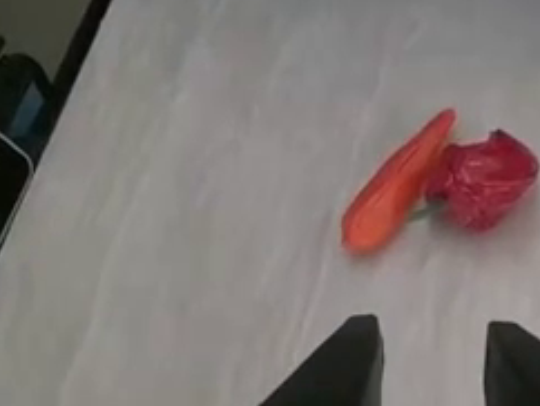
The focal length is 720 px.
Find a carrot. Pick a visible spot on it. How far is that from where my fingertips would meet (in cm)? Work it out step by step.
Where the fingertips would meet: at (444, 344), depth ≈ 10.9 cm
Carrot: at (380, 208), depth ≈ 22.7 cm
Ahead = object depth − fingertip depth = 22.7 − 10.9 = 11.8 cm
Right of the fingertips ≈ -0.9 cm
Down from the fingertips ≈ -2.2 cm
Straight-line distance = √(ahead² + right² + down²) = √(11.8² + (-0.9)² + (-2.2)²) = 12.0 cm
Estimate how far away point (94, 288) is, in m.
0.25
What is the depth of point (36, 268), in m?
0.26
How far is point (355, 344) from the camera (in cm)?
9.3
